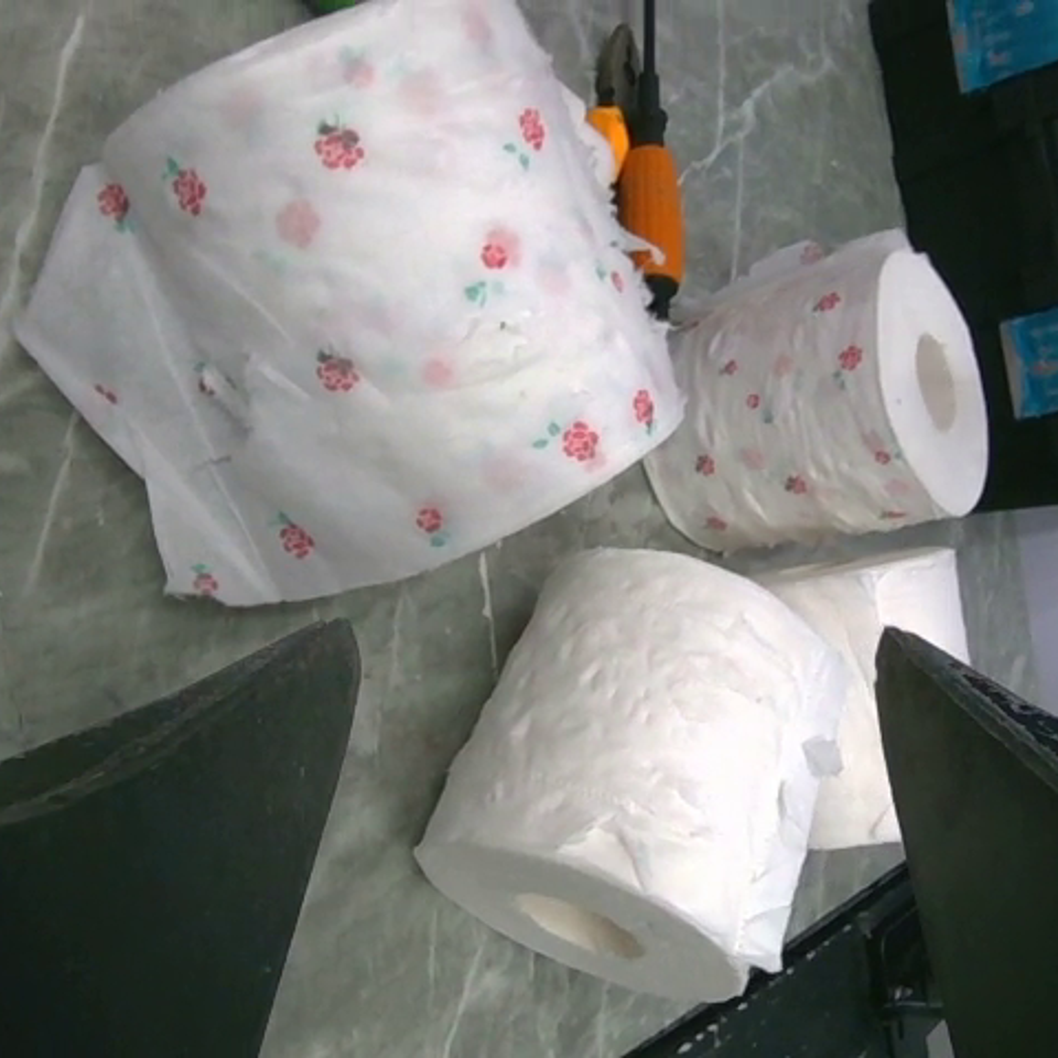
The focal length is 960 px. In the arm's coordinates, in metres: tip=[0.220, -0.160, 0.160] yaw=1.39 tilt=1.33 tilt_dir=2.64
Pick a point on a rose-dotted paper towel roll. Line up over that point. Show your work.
Rose-dotted paper towel roll: pixel (340, 329)
Spot straight below the gripper: (151, 704)
Offset right in the picture ≈ -0.010 m (as if seen from straight overhead; perspective puts the point's pixel right of the landing spot)
Offset up in the picture ≈ 0.074 m
Picture right, in the arm's axes = (cos(yaw), sin(yaw)) = (cos(1.39), sin(1.39)) = (0.180, 0.984)
Picture up, in the arm's axes = (-sin(yaw), cos(yaw)) = (-0.984, 0.180)
Move = offset right · picture right + offset up · picture up = -0.010 · (0.180, 0.984) + 0.074 · (-0.984, 0.180) = (-0.075, 0.003) m
New position = tip + move = (0.220, -0.160) + (-0.075, 0.003) = (0.145, -0.157) m
Distance to move = √((-0.075)² + 0.003²) = 0.075 m
Lined up before moving (within 0.02 m)? 0.075 ≥ 0.02, so no
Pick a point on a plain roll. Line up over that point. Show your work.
Plain roll: pixel (618, 827)
Spot straight below the gripper: (151, 704)
Offset right in the picture ≈ 0.081 m
Offset up in the picture ≈ -0.028 m
Picture right, in the arm's axes = (cos(yaw), sin(yaw)) = (cos(1.39), sin(1.39)) = (0.180, 0.984)
Picture up, in the arm's axes = (-sin(yaw), cos(yaw)) = (-0.984, 0.180)
Move = offset right · picture right + offset up · picture up = 0.081 · (0.180, 0.984) + (-0.028) · (-0.984, 0.180) = (0.042, 0.075) m
New position = tip + move = (0.220, -0.160) + (0.042, 0.075) = (0.262, -0.085) m
Distance to move = √(0.042² + 0.075²) = 0.086 m
Lined up before moving (within 0.02 m)? 0.086 ≥ 0.02, so no
